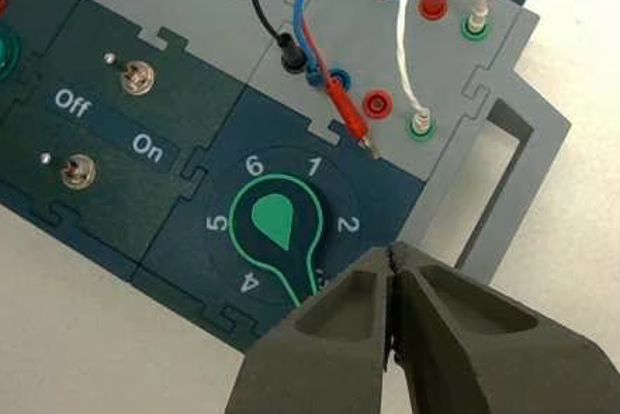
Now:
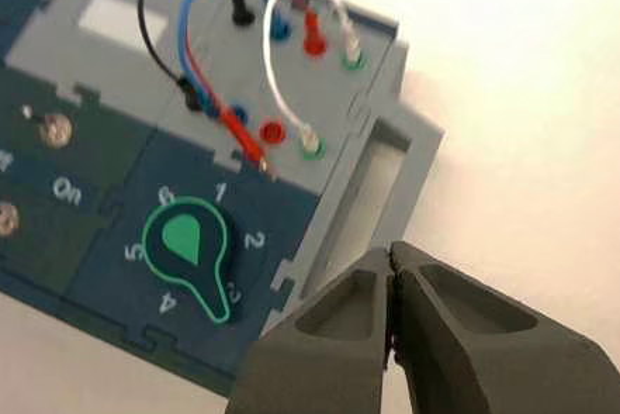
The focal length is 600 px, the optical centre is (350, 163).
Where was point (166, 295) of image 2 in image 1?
[249, 274]
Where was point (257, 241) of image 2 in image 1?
[352, 226]
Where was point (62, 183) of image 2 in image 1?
[142, 140]
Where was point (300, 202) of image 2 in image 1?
[402, 186]
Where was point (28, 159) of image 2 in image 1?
[108, 109]
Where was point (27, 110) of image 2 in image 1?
[109, 56]
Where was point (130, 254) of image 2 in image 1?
[212, 225]
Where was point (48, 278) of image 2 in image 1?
[124, 241]
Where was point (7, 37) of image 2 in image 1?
out of view
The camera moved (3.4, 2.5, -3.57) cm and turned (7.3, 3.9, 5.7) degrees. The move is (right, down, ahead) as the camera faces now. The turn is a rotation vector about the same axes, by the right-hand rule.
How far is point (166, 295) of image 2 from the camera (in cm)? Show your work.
In image 1: (249, 274)
Lens distortion: small
With the camera's turn undone = (249, 274) rotated by (-7.3, -3.9, -5.7) degrees = (218, 370)
Shift in y = 370 - 295 = 75 px
Pixels from centre = 370 - 163 = 207 px
Depth = (focal length * move down - pixels from centre * move ahead) / shift = (600 * 2.5 - 207 * (-3.57)) / 75 = (1500 - (-738.99)) / 75 = 2238.99 / 75 = 29.9 cm
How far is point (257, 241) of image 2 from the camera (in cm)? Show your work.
In image 1: (352, 226)
Lens distortion: small
With the camera's turn undone = (352, 226) rotated by (-7.3, -3.9, -5.7) degrees = (321, 306)
Shift in y = 306 - 241 = 65 px
Pixels from centre = 306 - 163 = 143 px
Depth = (focal length * move down - pixels from centre * move ahead) / shift = (600 * 2.5 - 143 * (-3.57)) / 65 = (1500 - (-510.51)) / 65 = 2010.51 / 65 = 30.9 cm
